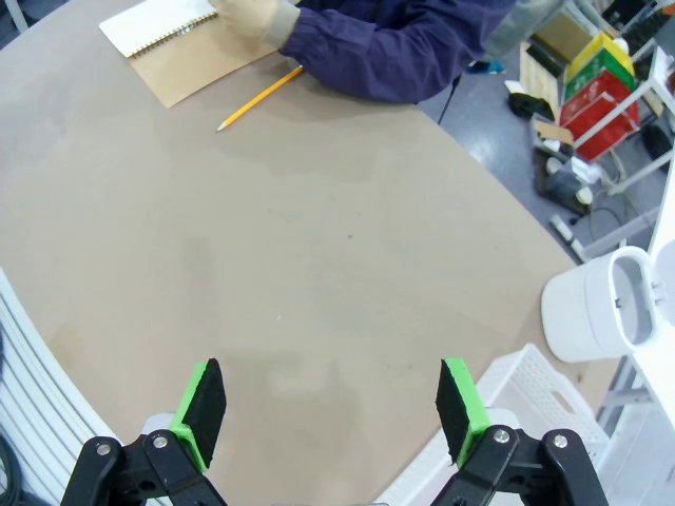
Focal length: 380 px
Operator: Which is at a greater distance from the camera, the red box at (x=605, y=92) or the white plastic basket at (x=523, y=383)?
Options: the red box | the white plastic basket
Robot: the red box
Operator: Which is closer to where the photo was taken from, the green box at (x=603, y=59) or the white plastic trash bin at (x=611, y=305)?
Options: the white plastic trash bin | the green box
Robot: the white plastic trash bin
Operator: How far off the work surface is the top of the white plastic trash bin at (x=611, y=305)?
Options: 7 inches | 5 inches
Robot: 5 inches
